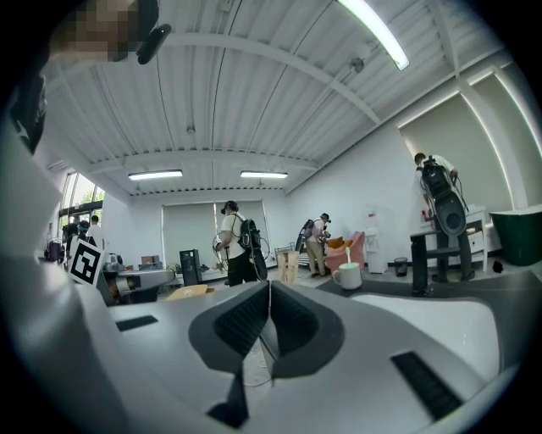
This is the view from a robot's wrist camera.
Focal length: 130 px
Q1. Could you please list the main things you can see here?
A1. Gripper jaws, a mug, people with backpacks, ceiling lights, a black-and-white square marker

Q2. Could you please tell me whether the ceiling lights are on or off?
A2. The ceiling lights are on.

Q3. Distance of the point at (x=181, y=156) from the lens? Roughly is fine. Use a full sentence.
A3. Seen from the camera, the point at (x=181, y=156) lies at a depth of 6 ft.

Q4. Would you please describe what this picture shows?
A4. A fisheye view past a gripper's dark jaws shows a bright white room where several people wearing backpack-like gear are standing around, with a light-coloured mug nearby.

